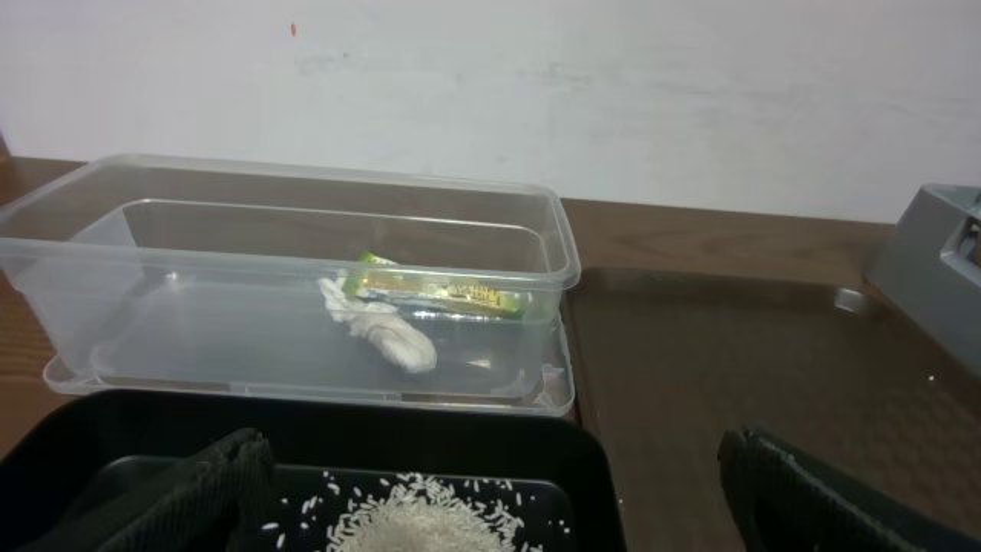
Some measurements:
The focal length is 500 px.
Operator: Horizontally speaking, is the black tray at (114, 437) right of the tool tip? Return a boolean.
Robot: false
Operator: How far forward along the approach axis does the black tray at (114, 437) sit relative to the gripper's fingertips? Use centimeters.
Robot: 12.5 cm along the approach axis.
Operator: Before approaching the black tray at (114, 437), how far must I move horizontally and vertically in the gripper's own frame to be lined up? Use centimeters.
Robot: It's 20.0 cm to the left and 11.8 cm down.
